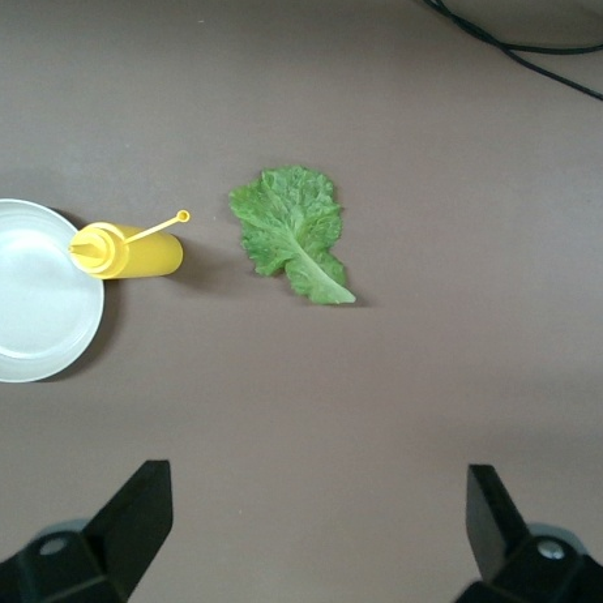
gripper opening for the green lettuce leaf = 10.9 cm
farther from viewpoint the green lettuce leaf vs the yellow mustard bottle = the green lettuce leaf
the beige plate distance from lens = 55.6 cm
